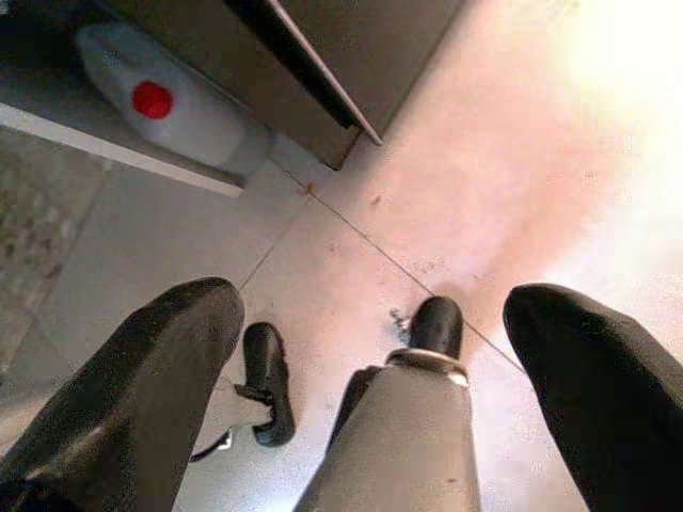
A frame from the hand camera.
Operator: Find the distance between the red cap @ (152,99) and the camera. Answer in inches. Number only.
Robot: 19.0
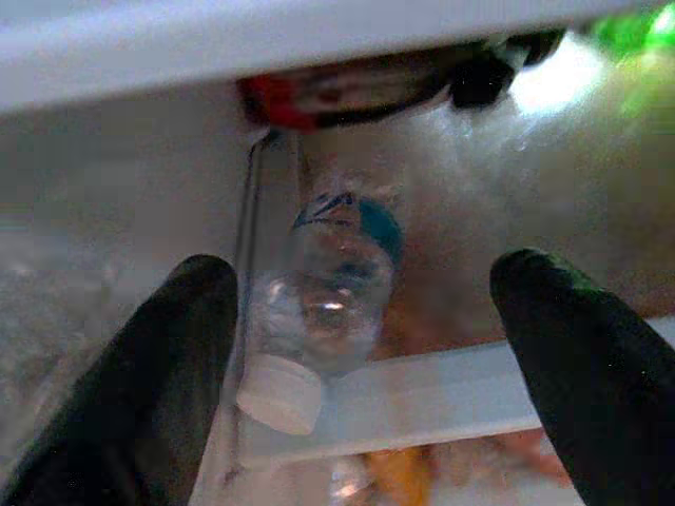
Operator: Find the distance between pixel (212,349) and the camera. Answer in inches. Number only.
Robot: 3.2
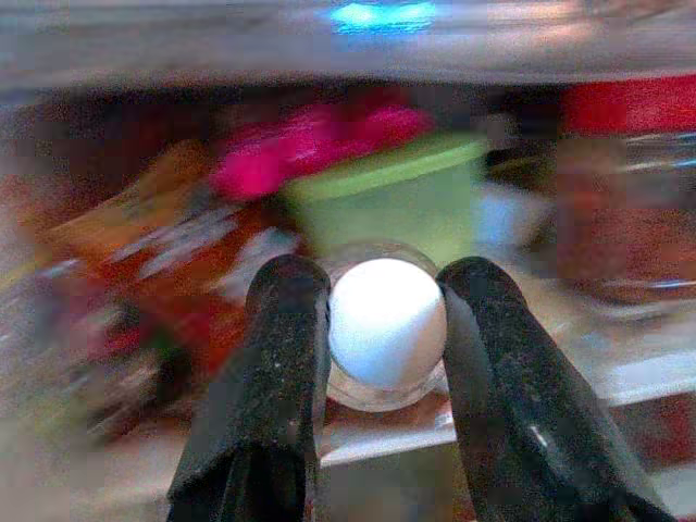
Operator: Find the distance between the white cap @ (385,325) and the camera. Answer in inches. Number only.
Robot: 3.5
